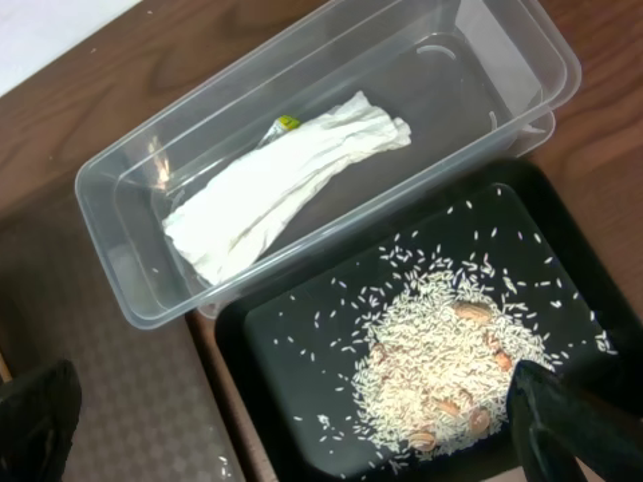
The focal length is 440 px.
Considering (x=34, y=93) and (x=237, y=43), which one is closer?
(x=237, y=43)

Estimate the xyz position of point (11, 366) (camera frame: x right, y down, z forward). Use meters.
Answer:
(-0.313, 0.127, 0.413)

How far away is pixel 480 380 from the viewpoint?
1.099 ft

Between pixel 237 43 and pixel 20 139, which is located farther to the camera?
pixel 20 139

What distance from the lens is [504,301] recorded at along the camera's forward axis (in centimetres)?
33.9

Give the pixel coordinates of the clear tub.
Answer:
[119,255]

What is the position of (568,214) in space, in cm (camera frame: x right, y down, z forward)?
(17.1, -1.8, 31.3)

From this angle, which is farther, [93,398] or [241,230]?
[93,398]

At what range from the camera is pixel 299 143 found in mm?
336

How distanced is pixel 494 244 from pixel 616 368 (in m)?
0.12

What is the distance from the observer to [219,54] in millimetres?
404

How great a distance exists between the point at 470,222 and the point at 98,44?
0.40m

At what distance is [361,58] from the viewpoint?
1.172 ft

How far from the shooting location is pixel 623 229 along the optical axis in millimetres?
332

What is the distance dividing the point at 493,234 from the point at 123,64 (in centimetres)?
38.2

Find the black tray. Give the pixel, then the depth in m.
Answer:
[306,322], 0.365 m

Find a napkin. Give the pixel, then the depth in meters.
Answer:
(280, 189), 0.339 meters

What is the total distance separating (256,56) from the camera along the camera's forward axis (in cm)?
29.3

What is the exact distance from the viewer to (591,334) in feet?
1.07

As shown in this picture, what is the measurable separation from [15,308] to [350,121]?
0.38 metres
